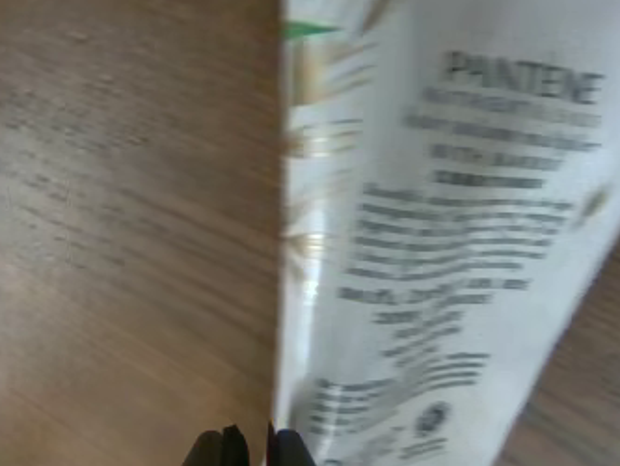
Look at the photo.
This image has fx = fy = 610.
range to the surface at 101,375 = 0.18 m
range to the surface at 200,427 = 0.18 m
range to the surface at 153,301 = 0.16 m
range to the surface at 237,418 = 0.17 m
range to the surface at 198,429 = 0.18 m
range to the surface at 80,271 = 0.17 m
